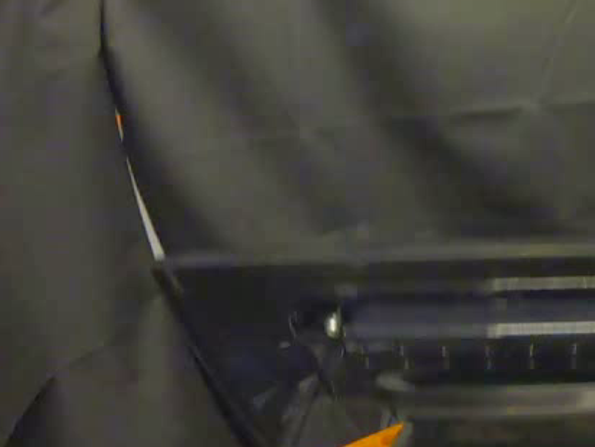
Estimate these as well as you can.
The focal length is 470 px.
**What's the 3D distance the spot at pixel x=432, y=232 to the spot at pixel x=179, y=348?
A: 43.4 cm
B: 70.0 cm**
A: 43.4 cm

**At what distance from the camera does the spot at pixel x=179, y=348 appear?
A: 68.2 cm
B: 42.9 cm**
A: 68.2 cm

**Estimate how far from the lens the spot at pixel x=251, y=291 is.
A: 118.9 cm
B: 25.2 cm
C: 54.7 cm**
B: 25.2 cm

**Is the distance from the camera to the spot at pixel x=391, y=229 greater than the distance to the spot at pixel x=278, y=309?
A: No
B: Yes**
B: Yes

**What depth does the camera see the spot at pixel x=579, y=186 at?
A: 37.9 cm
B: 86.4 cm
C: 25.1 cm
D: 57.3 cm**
D: 57.3 cm

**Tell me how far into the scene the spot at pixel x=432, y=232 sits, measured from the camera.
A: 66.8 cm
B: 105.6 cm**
A: 66.8 cm

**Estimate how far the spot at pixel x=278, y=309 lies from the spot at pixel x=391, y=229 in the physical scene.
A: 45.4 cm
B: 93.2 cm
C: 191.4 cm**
A: 45.4 cm

